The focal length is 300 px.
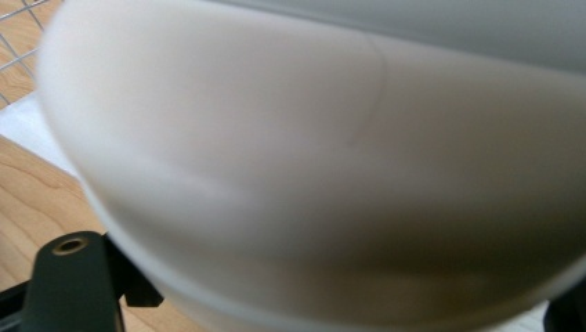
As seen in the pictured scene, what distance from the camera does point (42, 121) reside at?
0.206 metres

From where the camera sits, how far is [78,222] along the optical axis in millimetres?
171

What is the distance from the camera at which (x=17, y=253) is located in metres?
0.161

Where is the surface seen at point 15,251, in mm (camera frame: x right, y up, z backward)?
(-150, -46, -162)

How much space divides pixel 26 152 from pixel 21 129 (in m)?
0.017

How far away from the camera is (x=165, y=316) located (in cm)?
12.4

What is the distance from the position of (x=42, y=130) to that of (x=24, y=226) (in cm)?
6.6

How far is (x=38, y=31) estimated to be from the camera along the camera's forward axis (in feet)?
1.043

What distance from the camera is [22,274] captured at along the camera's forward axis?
0.152m

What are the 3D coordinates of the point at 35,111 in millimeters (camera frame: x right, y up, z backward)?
(-184, 39, -213)

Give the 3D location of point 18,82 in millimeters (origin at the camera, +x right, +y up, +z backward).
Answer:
(-239, 73, -261)

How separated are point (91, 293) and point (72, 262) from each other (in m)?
0.012

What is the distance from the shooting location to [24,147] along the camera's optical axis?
7.64 inches

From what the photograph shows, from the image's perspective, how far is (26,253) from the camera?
161 millimetres

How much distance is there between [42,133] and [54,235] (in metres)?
0.076

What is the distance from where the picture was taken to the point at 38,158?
0.203m
